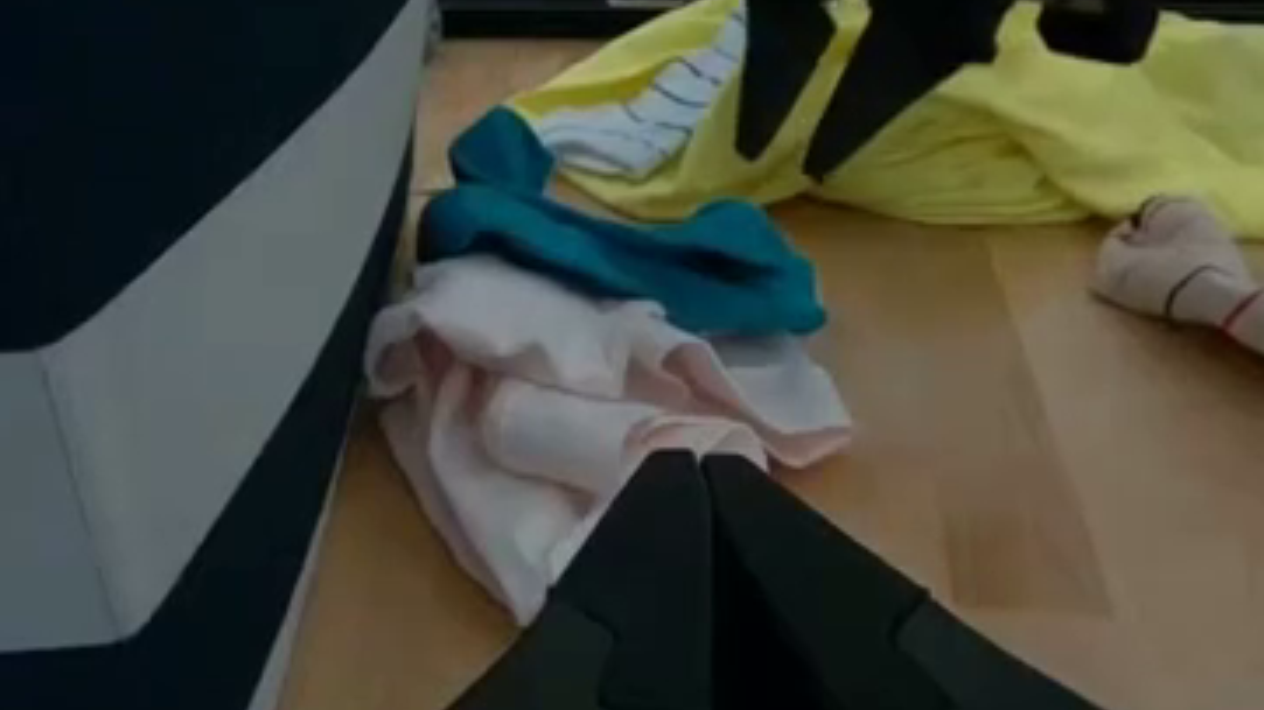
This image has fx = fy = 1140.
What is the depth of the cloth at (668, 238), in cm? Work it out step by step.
Physical size ~ 13.3 cm
Opposite edges: (458, 184), (814, 277)
Apparent size = sqrt((814 - 458)**2 + (277 - 184)**2) = 368 px
Depth = focal length * physical size / apparent size = 1140 * 13.3 / 368 = 41.2 cm
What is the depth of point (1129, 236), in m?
0.472
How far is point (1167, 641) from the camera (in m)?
0.313
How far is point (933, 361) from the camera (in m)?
0.427
